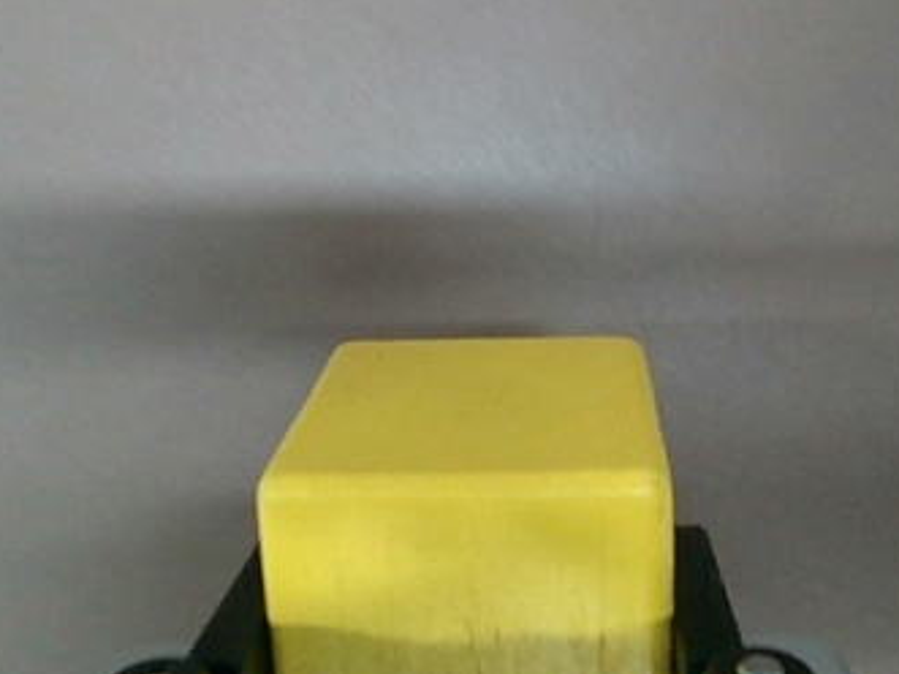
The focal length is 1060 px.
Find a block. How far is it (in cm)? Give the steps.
Position in the image: (465, 498)
Endpoints: (268, 586), (672, 582)
Size in pixels = √((672 − 268)² + (586 − 582)²) = 404 px
Physical size ≈ 4.8 cm
Distance = focal length × physical size ÷ size in pixels = 1060 × 4.8 ÷ 404 = 12.6 cm
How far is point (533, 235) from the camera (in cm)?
22.0
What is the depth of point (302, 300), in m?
0.215
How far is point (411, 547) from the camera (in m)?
0.122
